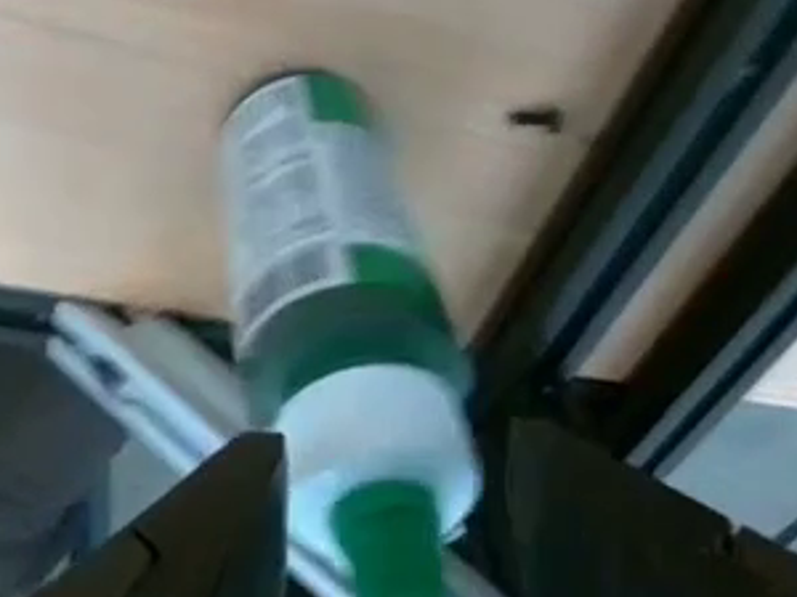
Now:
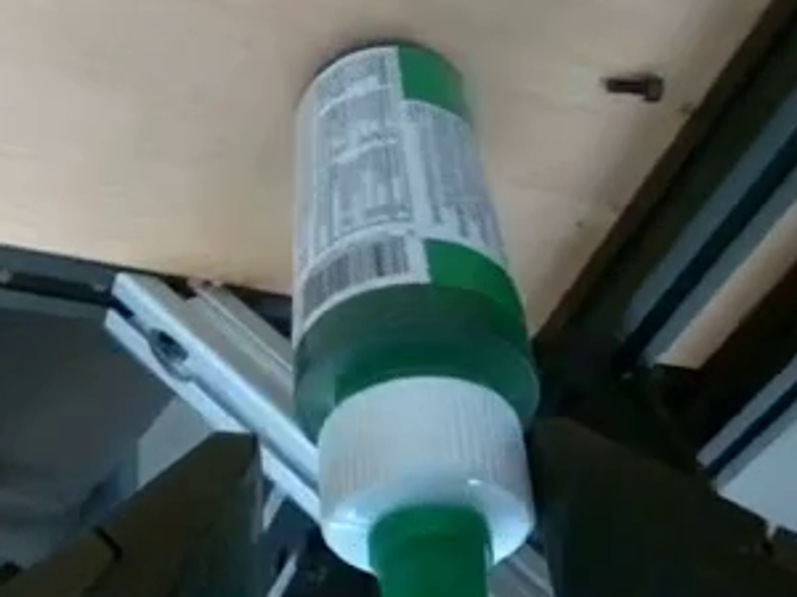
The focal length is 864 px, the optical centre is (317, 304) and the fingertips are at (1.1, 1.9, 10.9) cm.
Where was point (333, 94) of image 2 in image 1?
[251, 124]
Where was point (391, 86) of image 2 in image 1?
[302, 111]
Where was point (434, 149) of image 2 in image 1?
[345, 164]
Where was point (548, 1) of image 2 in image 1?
[453, 42]
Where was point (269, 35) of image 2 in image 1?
[190, 76]
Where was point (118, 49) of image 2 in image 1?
[48, 93]
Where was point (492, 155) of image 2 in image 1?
[408, 182]
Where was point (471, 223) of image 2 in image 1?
[388, 224]
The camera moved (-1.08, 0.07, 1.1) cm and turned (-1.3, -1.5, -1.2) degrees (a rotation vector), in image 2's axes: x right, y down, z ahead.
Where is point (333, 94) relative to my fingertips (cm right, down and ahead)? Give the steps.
Match in image 1: (251, 124)
Lens distortion: small
Without the rotation = (251, 124) rotated by (1.3, 1.5, 1.2) degrees = (277, 103)
Parallax in x = 277 - 333 = -56 px
Pixels from centre = 277 - 317 = -40 px
Depth = (focal length × move right - pixels from centre × move ahead) / parallax = (864 × (-1.08) - (-40) × 1.1) / (-56) = (-933.12 - (-44)) / (-56) = -889.12 / (-56) = 15.9 cm
Right of the camera = (x - centre x) × depth / focal length = (333 - 317) × 15.9 / 864 = 0.3 cm
Down from the camera = (y - centre y) × depth / focal length = (94 - 304) × 15.9 / 864 = -3.9 cm
From the fingertips = (right, down, depth) - fingertips = (0.3, -3.9, 15.9) - (1.1, 1.9, 10.9) = (-0.8, -5.8, 5.0) cm
If I closed now, would that point be between the fingertips? no
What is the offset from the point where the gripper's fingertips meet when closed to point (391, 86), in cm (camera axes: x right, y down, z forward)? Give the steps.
Match in image 1: (302, 111)
Lens distortion: small
Without the rotation = (302, 111) rotated by (1.3, 1.5, 1.2) degrees = (329, 90)
Parallax in x = 329 - 391 = -62 px
Pixels from centre = 329 - 317 = 12 px
Depth = (focal length × move right - pixels from centre × move ahead) / parallax = (864 × (-1.08) - 12 × 1.1) / (-62) = (-933.12 - 13.2) / (-62) = -946.32 / (-62) = 15.3 cm
Right of the camera = (x - centre x) × depth / focal length = (391 - 317) × 15.3 / 864 = 1.3 cm
Down from the camera = (y - centre y) × depth / focal length = (86 - 304) × 15.3 / 864 = -3.9 cm
From the fingertips = (right, down, depth) - fingertips = (1.3, -3.9, 15.3) - (1.1, 1.9, 10.9) = (0.2, -5.8, 4.4) cm
If I closed now, would that point be between the fingertips? no
